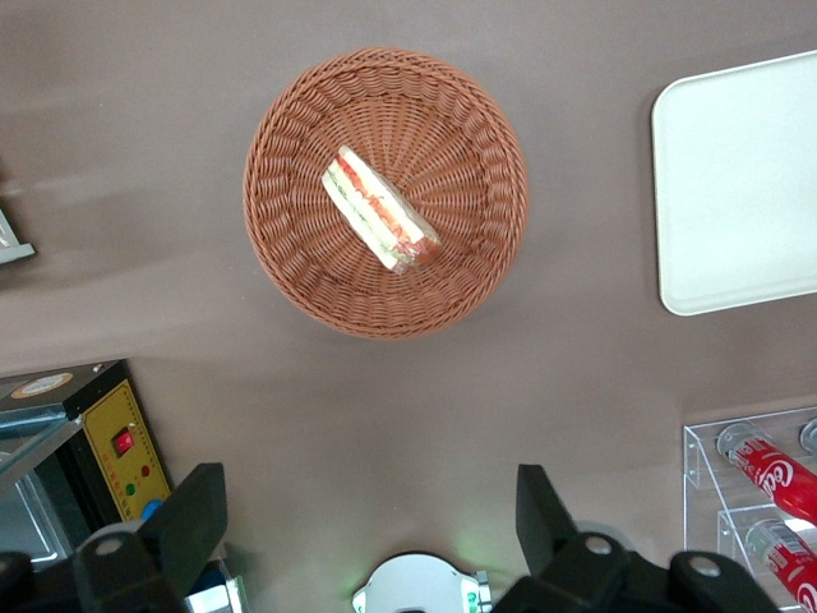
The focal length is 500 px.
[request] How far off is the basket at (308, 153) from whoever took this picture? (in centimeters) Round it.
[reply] Estimated at 53 centimeters.
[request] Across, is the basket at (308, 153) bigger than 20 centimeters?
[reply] yes
